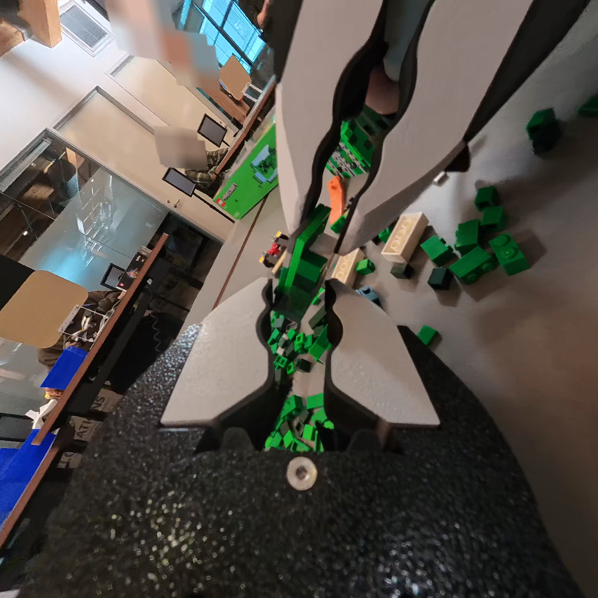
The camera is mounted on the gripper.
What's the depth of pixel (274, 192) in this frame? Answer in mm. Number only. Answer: 505
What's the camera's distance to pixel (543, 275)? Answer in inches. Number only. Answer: 4.2
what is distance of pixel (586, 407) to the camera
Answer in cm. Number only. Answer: 8.1
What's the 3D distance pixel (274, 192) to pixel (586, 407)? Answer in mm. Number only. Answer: 512
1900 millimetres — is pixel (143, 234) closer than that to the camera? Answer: no
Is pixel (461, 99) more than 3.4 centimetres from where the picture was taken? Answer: yes
